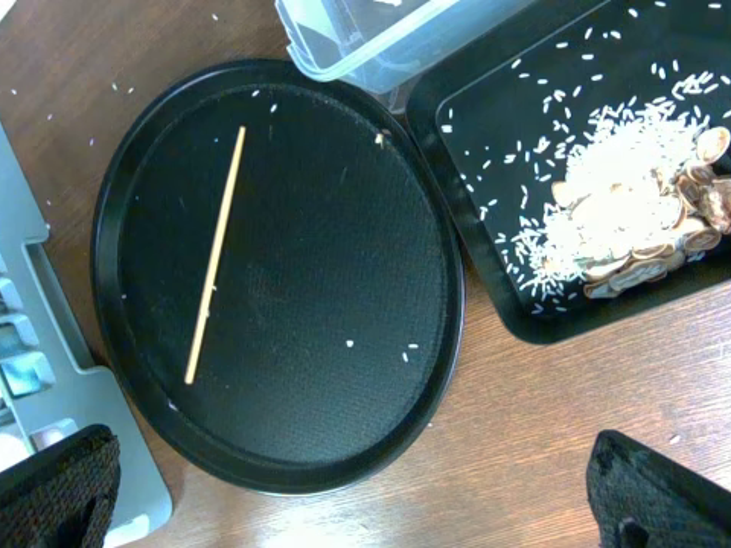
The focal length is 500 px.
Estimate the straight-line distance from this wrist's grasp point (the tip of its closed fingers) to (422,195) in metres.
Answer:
0.283

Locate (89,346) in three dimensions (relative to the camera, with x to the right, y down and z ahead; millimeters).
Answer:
(-297, 78, 519)

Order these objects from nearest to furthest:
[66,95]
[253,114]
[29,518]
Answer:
[29,518], [253,114], [66,95]

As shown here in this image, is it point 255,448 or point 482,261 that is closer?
point 482,261

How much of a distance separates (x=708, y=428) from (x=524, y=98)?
0.790ft

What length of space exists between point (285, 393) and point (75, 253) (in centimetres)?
28.4

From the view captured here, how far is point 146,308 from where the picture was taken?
1.572ft

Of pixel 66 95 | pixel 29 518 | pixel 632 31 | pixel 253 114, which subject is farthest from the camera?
pixel 66 95

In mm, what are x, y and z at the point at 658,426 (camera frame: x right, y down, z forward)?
(190, 99, 325)

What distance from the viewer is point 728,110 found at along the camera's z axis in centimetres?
28.9

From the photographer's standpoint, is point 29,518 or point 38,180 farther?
point 38,180

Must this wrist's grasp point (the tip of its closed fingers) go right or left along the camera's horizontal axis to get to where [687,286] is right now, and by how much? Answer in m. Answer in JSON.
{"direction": "right", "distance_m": 0.192}

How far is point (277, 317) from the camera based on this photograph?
1.380 ft

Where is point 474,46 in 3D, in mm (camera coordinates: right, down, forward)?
(69, -146, 316)

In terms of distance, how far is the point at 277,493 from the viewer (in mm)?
423

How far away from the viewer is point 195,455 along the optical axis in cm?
46.2

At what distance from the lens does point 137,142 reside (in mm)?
444

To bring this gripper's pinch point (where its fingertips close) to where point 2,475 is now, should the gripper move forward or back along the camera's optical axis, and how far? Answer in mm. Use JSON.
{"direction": "back", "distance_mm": 26}

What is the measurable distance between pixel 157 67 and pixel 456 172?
0.296 meters

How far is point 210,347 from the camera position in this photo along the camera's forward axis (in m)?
0.453

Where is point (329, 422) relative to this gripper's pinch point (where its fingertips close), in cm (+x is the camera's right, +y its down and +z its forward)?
(-2.7, 8.9, 31.6)

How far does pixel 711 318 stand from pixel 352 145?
26.4 cm

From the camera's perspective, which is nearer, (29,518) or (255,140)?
(29,518)

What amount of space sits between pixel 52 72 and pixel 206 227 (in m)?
0.254

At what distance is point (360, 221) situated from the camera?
38.2cm

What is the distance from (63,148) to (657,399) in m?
0.576

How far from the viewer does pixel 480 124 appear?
34.2 cm
